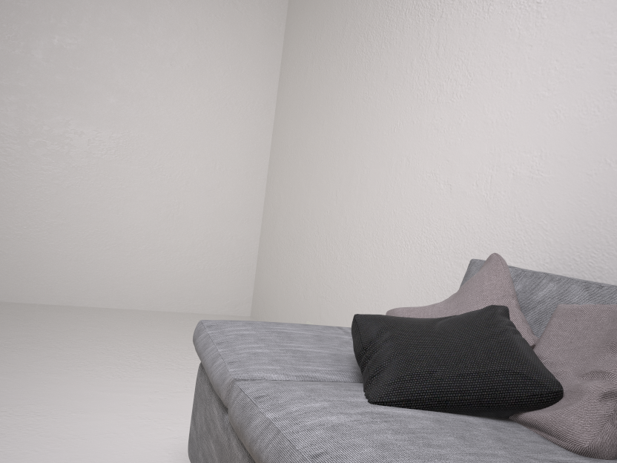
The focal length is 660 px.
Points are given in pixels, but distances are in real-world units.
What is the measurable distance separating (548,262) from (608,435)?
109cm

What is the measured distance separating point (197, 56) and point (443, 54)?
8.53 ft

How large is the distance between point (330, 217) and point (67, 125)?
2.12m

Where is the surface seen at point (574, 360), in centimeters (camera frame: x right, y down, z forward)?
(58, 28, 143)

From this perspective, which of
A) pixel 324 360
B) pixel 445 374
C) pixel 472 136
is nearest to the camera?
pixel 445 374

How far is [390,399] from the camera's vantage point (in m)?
1.33

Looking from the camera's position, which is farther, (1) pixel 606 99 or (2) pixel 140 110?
(2) pixel 140 110

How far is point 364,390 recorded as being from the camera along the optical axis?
1420mm

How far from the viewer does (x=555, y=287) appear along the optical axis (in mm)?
1755

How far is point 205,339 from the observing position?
5.86 feet

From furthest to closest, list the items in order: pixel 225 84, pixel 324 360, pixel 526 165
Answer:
pixel 225 84
pixel 526 165
pixel 324 360

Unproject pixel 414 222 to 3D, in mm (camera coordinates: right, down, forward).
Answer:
(497, -44, 3083)

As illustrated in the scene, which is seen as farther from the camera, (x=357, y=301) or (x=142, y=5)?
(x=142, y=5)

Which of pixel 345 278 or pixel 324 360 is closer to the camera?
pixel 324 360

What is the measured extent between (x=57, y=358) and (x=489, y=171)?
2.26 m

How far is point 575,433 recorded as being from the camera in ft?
3.97

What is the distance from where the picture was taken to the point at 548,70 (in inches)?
91.5

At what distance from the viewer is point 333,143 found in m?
4.10

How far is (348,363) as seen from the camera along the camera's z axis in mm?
1704

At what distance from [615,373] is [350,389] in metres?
0.54

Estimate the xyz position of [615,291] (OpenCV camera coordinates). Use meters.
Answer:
(0.74, 0.15, 1.58)

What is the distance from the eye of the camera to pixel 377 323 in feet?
5.21

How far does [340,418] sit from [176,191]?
4.03m
